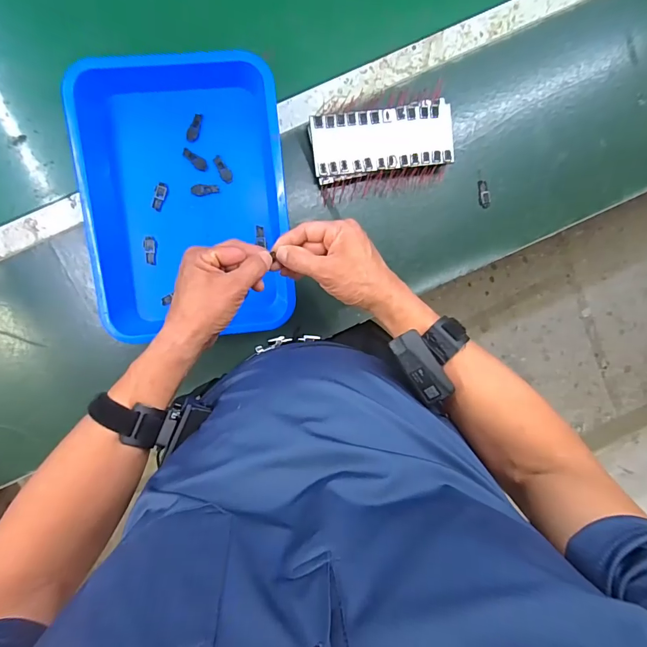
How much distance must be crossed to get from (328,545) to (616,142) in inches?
28.59

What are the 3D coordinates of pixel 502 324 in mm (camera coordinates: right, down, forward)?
(639, 3, 1433)

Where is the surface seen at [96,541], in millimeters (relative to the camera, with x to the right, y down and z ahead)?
(-181, 173, 320)

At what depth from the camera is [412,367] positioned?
370mm

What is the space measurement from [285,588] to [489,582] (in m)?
0.097

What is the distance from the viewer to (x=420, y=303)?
41.9 cm

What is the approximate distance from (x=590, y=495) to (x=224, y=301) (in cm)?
34.3

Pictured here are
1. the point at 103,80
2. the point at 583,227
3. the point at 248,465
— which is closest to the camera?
the point at 248,465

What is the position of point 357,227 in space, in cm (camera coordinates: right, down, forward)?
(3.5, -9.9, 41.5)

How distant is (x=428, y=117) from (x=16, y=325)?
66.0cm

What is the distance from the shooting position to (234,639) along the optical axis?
6.83 inches

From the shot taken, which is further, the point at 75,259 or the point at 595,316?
the point at 595,316

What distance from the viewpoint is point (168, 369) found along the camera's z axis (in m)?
0.366

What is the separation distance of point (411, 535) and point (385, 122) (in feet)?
1.726

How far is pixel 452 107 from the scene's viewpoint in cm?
58.9

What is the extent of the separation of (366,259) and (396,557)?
27.6cm

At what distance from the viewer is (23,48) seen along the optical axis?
1.974ft

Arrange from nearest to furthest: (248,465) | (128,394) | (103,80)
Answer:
1. (248,465)
2. (128,394)
3. (103,80)

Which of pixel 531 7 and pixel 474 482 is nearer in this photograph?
pixel 474 482

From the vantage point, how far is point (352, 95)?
57.0 cm

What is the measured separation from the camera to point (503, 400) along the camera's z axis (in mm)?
375

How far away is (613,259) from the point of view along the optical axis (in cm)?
142.2

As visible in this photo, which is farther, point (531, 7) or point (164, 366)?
point (531, 7)
